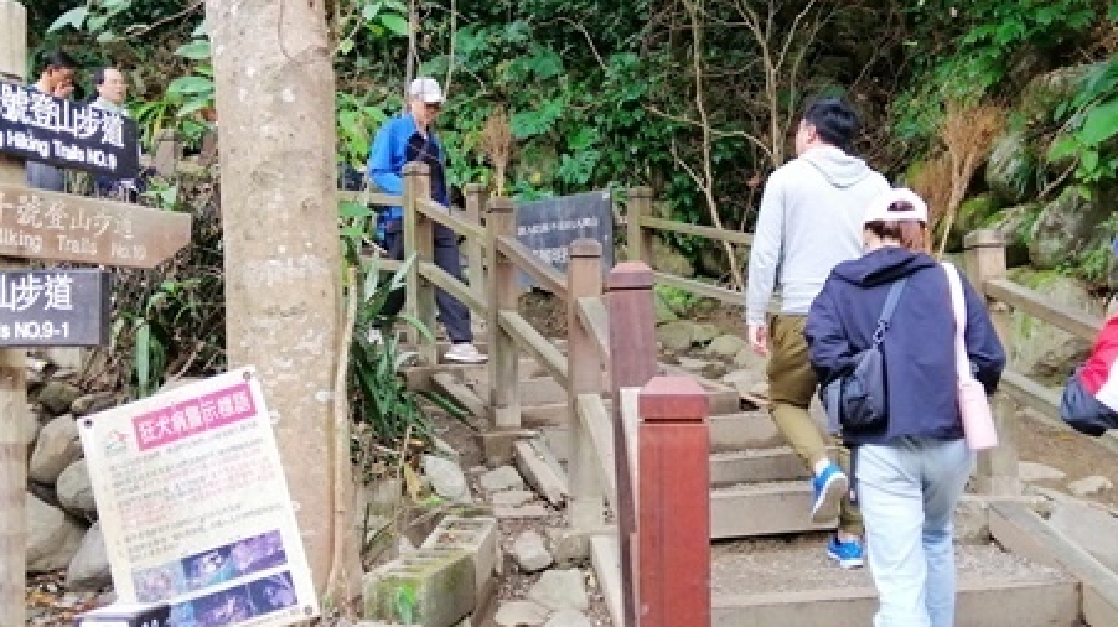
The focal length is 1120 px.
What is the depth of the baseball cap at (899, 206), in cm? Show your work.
Edges: (866, 210), (927, 211)
Real span ≈ 17.3 cm
Apparent span = √((927 - 866)² + (211 - 210)²) = 61 px
Distance from the camera = focal length · real span / apparent span = 1120 · 17.3 / 61 = 317.6 cm
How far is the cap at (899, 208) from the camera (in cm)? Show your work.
Edges: (865, 210), (927, 212)
Real span ≈ 17.5 cm
Apparent span = √((927 - 865)² + (212 - 210)²) = 62 px
Distance from the camera = focal length · real span / apparent span = 1120 · 17.5 / 62 = 316.1 cm
